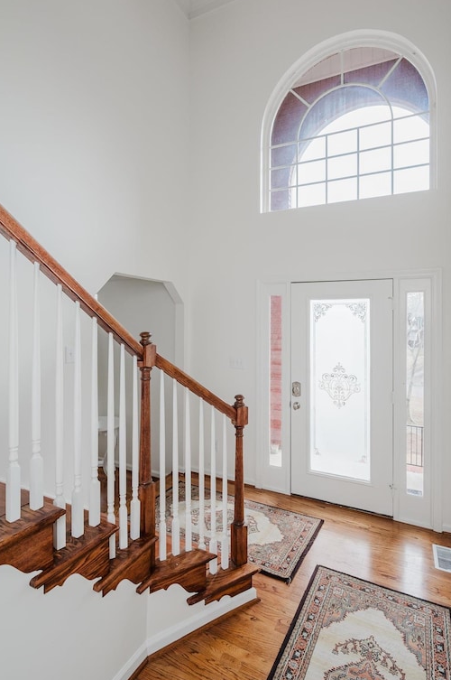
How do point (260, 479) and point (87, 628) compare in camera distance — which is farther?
point (260, 479)

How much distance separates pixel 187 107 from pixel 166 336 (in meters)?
2.42

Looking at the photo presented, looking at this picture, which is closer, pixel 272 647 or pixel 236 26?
pixel 272 647

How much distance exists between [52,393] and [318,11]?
3874mm

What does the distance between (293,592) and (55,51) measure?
12.4ft

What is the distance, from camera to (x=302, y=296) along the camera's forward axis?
3.31 metres

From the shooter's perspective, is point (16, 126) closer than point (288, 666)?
No

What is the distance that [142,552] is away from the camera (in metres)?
1.76

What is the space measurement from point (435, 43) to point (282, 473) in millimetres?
3792

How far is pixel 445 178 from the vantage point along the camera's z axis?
8.60 feet

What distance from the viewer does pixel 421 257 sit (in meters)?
2.76

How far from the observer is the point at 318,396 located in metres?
3.30

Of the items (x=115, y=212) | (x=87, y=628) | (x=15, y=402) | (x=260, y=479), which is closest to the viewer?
(x=15, y=402)

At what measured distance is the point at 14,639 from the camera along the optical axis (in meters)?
1.31

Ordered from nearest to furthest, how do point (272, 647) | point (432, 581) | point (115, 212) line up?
point (272, 647) < point (432, 581) < point (115, 212)

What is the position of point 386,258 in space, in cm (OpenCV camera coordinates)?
(132, -67, 290)

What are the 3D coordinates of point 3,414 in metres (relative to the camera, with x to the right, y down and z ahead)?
(-1.26, 0.41, 2.25)

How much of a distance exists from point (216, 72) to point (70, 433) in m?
3.64

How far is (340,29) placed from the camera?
9.72 feet

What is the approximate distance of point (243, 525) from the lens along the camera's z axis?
7.58ft

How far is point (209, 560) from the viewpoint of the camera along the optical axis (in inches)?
79.0

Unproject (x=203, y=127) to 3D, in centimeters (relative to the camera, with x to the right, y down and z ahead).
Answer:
(-23, -223, 372)

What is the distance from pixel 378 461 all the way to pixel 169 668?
199cm
